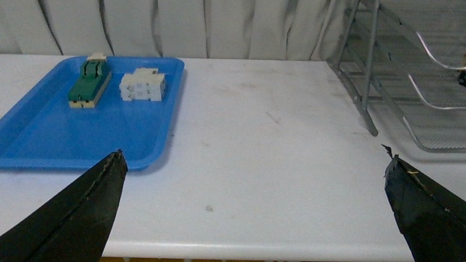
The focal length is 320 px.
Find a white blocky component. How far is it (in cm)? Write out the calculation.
Position in the image: (143, 85)
Edge pixels: (120, 84), (165, 84)
Size in the image = 165 - 120 = 45 px
True size ~ 8.1 cm
Depth = focal length * true size / size in the image = 320 * 8.1 / 45 = 57.6 cm
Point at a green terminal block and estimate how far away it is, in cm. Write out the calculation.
Position in the image: (90, 90)
Edge pixels: (79, 78), (104, 90)
Size in the image = sqrt((104 - 79)**2 + (90 - 78)**2) = 28 px
True size ~ 5.3 cm
Depth = focal length * true size / size in the image = 320 * 5.3 / 28 = 60.6 cm
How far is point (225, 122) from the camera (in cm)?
54.8
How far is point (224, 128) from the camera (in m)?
0.53
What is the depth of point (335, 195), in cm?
41.8
